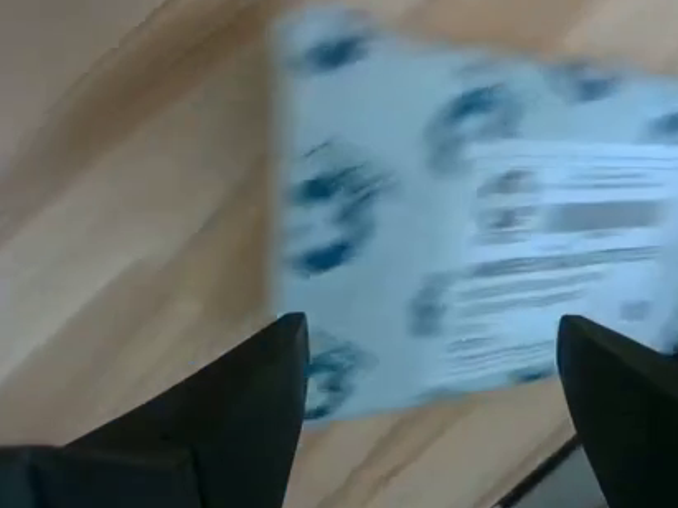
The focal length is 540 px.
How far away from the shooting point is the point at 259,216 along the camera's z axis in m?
0.20

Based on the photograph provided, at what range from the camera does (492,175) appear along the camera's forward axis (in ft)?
0.59

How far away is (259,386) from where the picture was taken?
77 millimetres

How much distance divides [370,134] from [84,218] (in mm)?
96

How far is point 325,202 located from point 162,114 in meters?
0.06

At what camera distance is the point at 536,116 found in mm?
178

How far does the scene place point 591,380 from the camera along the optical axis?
3.45 inches

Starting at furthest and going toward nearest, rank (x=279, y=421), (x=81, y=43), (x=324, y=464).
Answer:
1. (x=324, y=464)
2. (x=81, y=43)
3. (x=279, y=421)

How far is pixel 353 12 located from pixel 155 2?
0.203 ft

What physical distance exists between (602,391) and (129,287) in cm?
16.2

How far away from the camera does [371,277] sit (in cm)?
18.2

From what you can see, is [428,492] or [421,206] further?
[428,492]

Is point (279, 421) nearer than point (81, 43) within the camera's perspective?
Yes

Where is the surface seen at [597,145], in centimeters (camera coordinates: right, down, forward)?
(9.8, -4.1, 19.3)

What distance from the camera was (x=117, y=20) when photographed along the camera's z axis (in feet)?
0.51

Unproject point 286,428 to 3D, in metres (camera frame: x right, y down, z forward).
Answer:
(-0.009, 0.029, 0.091)

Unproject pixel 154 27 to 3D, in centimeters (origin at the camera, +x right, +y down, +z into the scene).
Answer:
(-5.3, -6.6, 15.8)

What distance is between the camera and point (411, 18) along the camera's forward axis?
0.610 ft

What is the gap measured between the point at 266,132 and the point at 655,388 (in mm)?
148

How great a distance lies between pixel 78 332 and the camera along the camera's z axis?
19.8cm

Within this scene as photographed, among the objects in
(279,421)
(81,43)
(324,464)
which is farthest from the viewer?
(324,464)

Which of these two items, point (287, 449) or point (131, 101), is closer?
point (287, 449)

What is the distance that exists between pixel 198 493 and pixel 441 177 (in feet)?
0.44
